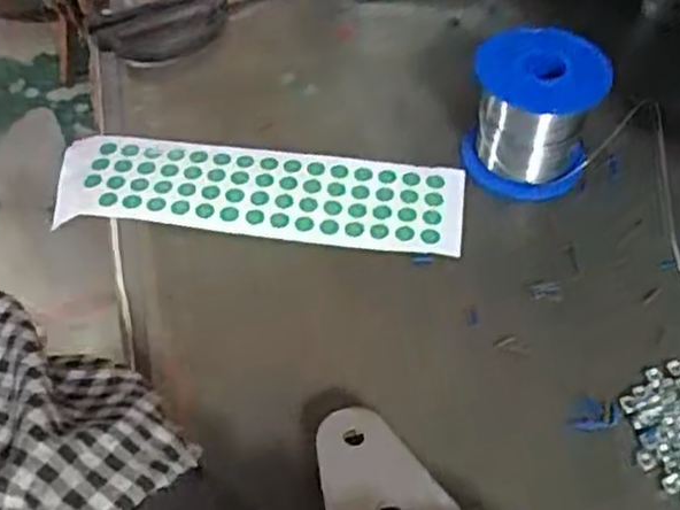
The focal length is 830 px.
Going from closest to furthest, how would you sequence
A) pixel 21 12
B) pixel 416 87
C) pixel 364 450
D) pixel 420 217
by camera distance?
pixel 364 450 → pixel 420 217 → pixel 416 87 → pixel 21 12

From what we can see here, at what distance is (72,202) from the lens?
0.426 m

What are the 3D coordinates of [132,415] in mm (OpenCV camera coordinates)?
(-67, 52, 267)

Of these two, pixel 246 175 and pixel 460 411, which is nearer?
pixel 460 411

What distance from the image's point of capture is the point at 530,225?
1.391 ft

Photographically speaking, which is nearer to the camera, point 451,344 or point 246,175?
point 451,344

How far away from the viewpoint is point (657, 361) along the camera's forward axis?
1.210 feet

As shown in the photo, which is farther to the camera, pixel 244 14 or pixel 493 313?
pixel 244 14

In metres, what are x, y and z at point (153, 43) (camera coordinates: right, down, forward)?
(-0.112, -0.128, 0.496)

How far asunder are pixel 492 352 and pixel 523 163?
11.1cm

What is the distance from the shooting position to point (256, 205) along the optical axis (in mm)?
423

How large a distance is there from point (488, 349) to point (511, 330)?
0.016 m

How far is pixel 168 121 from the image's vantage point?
502 mm

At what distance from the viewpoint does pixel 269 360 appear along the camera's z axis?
1.227 feet

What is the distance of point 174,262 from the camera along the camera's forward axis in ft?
1.357

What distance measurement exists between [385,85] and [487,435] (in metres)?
0.232

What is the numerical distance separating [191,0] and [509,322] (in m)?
0.295

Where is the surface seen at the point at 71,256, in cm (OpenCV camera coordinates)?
(-50.2, 0.3, 154.3)

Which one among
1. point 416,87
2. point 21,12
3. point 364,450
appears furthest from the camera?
point 21,12

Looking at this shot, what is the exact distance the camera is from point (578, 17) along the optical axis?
55.5 cm

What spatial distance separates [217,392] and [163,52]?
232 mm

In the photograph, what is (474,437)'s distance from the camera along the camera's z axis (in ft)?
1.150

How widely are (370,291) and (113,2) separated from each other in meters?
0.289
